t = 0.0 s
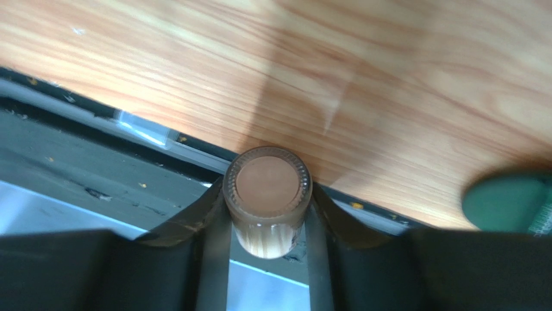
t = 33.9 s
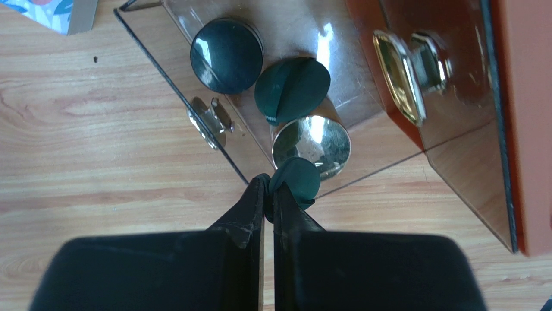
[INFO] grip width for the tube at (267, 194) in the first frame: 1.4 inches
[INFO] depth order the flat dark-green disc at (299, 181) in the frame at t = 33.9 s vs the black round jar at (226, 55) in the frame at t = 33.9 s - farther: the black round jar
